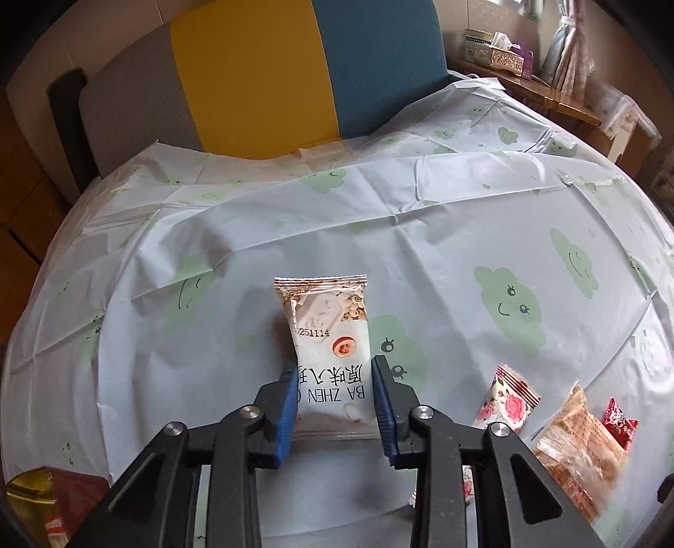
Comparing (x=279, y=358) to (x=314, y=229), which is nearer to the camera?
(x=279, y=358)

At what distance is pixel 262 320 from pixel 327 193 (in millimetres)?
115

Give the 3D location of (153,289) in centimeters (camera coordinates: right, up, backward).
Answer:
(-13.6, 0.3, -16.1)

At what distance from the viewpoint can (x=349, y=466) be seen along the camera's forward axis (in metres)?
0.10

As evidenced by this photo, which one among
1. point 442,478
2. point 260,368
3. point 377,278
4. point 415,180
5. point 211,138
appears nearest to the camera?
point 442,478

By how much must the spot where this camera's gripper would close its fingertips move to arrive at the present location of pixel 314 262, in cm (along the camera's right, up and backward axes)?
(-1.2, 5.4, -2.7)

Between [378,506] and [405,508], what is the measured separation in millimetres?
13

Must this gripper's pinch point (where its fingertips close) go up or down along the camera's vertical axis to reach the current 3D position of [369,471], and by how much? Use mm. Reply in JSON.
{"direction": "down", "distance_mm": 47}

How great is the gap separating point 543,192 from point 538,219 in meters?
0.06

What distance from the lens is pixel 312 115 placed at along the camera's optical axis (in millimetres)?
561

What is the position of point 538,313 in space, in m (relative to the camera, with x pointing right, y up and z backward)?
(0.132, -0.012, -0.129)

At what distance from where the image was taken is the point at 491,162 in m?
0.21

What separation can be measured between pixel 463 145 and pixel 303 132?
1.337ft

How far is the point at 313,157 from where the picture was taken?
56.1cm

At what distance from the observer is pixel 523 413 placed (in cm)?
9.3

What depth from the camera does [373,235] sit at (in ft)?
0.55

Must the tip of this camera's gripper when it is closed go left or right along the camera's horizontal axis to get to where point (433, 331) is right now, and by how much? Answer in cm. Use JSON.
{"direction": "right", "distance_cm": 5.4}

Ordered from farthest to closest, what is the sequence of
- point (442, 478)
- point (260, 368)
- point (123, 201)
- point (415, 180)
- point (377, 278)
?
point (123, 201) > point (415, 180) > point (377, 278) > point (260, 368) > point (442, 478)

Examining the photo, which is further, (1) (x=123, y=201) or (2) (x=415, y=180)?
(1) (x=123, y=201)

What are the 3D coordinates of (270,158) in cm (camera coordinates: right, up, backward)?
(-17.2, 36.4, -61.0)

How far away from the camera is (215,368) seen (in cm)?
13.0

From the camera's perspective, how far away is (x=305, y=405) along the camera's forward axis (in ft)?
0.34

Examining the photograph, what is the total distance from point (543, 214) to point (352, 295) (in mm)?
199

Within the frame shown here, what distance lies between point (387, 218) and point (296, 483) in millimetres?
172

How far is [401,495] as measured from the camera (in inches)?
3.54

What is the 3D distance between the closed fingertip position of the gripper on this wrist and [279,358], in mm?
29

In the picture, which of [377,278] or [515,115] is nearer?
[377,278]
